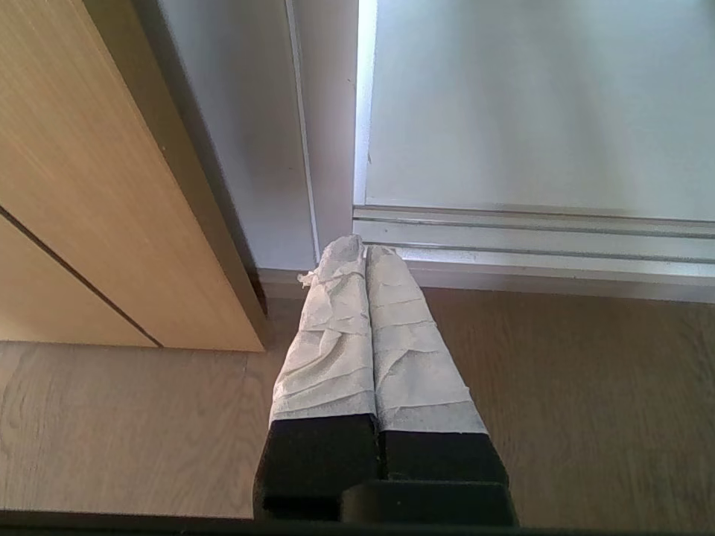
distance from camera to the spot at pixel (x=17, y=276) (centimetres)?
The camera is 48.9 cm from the spot at pixel (x=17, y=276).
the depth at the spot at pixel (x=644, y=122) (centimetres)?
Estimated at 87.7 cm.
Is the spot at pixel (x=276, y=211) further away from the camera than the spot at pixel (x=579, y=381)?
no
